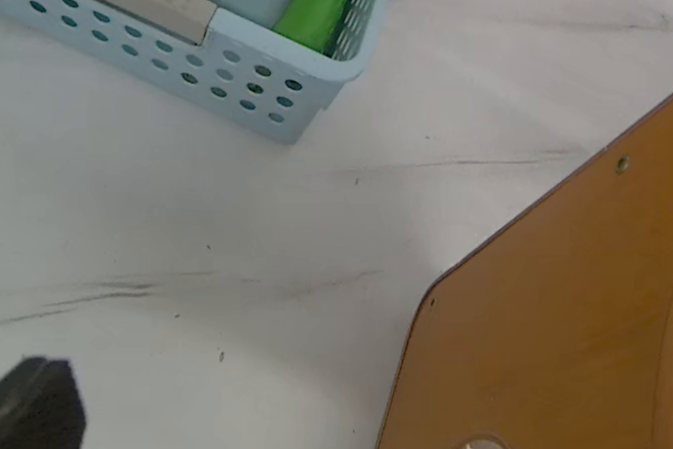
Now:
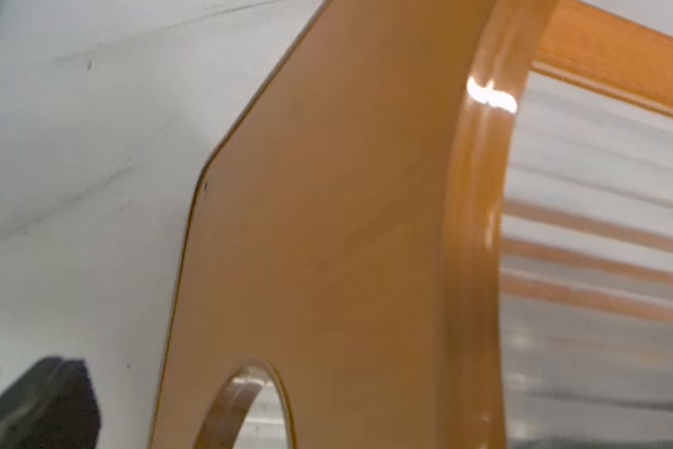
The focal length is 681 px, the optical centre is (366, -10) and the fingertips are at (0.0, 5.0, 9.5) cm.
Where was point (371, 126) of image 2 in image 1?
[600, 273]
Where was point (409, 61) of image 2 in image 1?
[640, 238]
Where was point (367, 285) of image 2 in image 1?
[590, 381]
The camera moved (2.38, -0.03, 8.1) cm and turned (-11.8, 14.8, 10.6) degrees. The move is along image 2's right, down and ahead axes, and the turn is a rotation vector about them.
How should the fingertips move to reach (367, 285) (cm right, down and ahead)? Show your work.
Match in image 1: (590, 381)
Lens distortion: small, but non-square pixels can throw off triangulation
Depth by eye: about 11.4 cm
Right of the camera: about 0.0 cm
Down from the camera: about 4.6 cm
From the fingertips = (right, down, depth) - fingertips = (0.0, 4.6, 11.4) - (0.0, 5.0, 9.5) = (0.0, -0.4, 1.9) cm
If I closed now, would that point be between the fingertips? no
